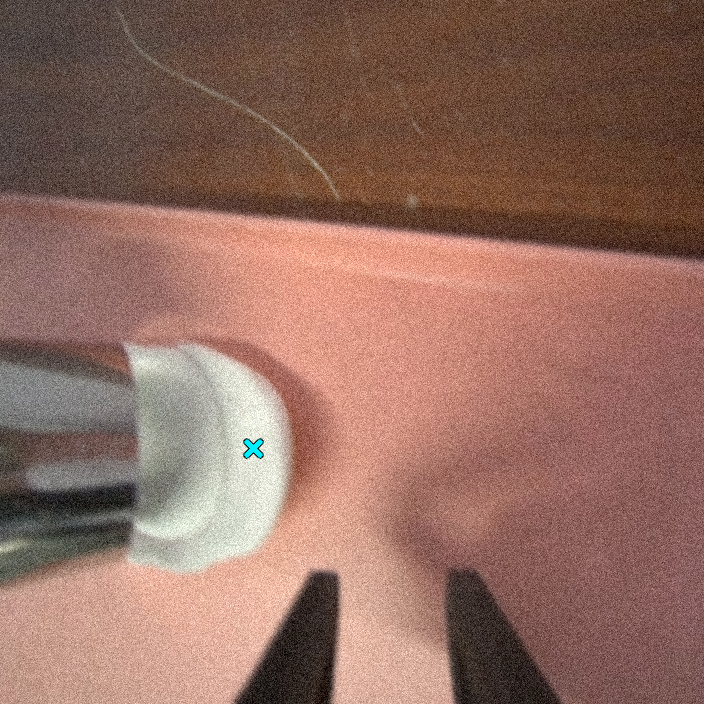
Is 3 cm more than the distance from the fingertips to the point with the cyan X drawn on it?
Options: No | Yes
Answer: No
